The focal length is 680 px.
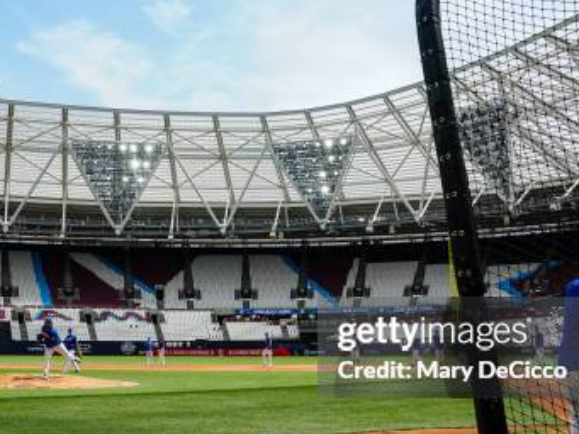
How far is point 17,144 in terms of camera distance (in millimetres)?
45509

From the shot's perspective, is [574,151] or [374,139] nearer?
[574,151]

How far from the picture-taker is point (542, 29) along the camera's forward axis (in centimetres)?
686

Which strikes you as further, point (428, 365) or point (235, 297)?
point (235, 297)

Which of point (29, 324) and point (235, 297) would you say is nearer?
point (29, 324)

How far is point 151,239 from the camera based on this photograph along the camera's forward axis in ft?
171

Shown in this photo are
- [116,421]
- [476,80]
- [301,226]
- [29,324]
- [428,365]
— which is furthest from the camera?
[301,226]

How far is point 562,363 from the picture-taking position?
6434mm

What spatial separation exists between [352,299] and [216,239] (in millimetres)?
11761

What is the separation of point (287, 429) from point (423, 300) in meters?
42.2

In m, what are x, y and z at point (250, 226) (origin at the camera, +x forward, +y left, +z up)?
(54.23, 3.15, -0.75)

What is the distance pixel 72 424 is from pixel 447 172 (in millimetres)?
8311

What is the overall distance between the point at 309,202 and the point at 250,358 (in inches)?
497

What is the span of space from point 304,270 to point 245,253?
17.5 ft

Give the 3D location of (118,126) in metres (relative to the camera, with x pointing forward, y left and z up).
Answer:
(46.39, 11.84, 6.27)

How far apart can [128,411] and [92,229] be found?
4136 centimetres

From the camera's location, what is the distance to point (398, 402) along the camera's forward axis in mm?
15257

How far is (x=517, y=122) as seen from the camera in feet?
24.7

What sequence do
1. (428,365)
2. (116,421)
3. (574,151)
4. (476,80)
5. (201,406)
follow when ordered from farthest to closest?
(428,365) > (201,406) > (116,421) > (574,151) > (476,80)

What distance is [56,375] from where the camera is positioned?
22750 mm

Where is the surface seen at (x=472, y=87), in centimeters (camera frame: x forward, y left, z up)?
(620, -159, 113)

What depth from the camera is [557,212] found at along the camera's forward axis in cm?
1070

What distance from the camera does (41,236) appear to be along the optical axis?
4922 centimetres
